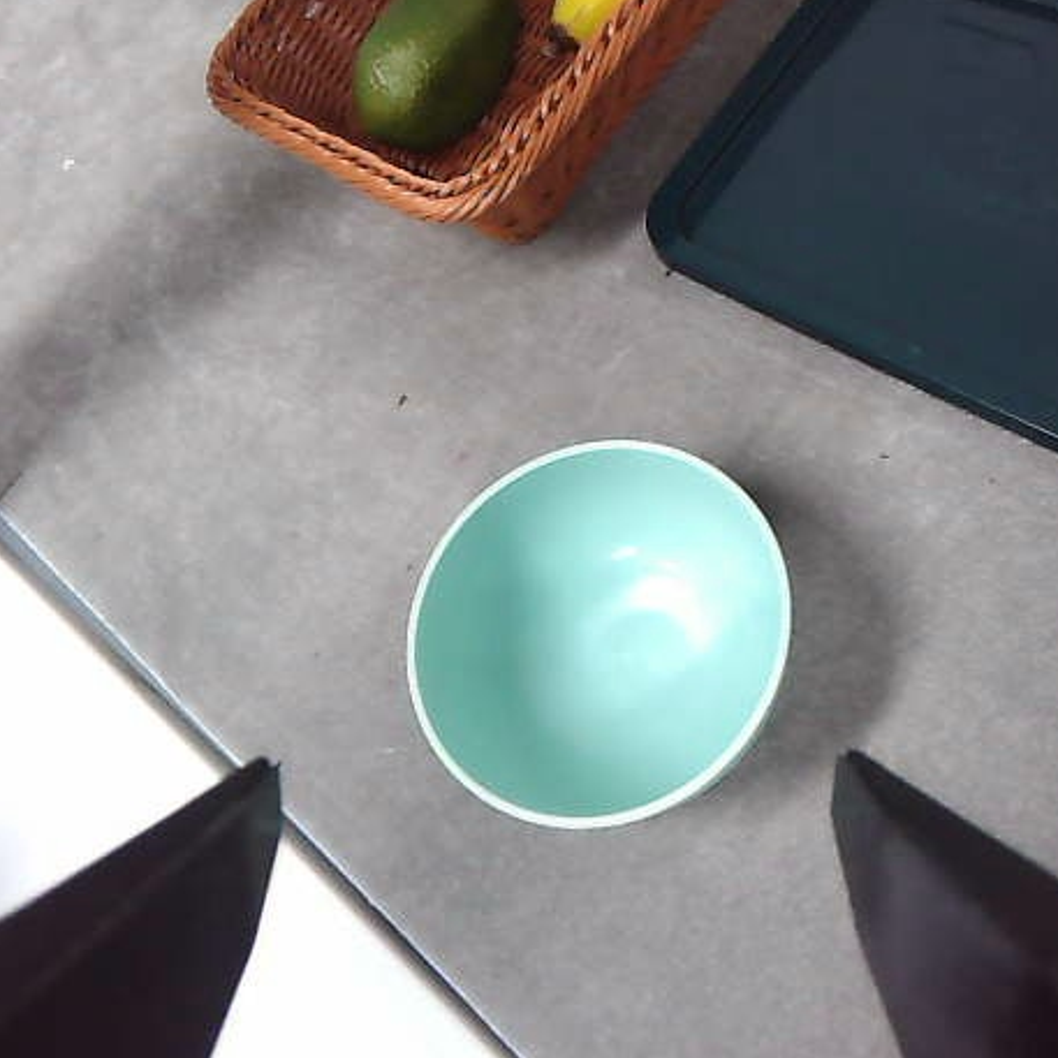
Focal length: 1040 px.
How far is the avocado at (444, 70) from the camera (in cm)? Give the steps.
Actual size ≈ 6.8 cm
Opposite edges: (353, 70), (510, 70)
Size in the image = 510 - 353 = 157 px
Depth = focal length * actual size / size in the image = 1040 * 6.8 / 157 = 45.0 cm
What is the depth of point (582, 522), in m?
0.358
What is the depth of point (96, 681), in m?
0.440
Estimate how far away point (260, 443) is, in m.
0.459
